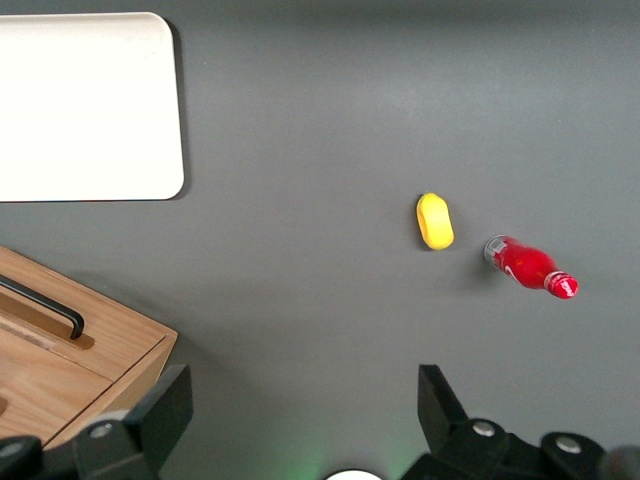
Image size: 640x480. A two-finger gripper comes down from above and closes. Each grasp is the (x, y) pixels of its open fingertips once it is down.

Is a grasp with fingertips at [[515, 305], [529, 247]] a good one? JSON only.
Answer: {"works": false, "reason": "misses"}

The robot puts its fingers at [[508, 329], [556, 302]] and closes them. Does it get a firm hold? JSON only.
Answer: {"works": false, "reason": "misses"}

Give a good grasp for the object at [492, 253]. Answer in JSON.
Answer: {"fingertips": [[540, 303], [558, 256]]}

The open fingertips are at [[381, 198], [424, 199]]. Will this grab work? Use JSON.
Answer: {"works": false, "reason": "finger_hits_object"}

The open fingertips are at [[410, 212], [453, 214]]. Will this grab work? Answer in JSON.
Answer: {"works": true}

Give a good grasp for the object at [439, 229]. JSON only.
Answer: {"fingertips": [[412, 225], [452, 216]]}

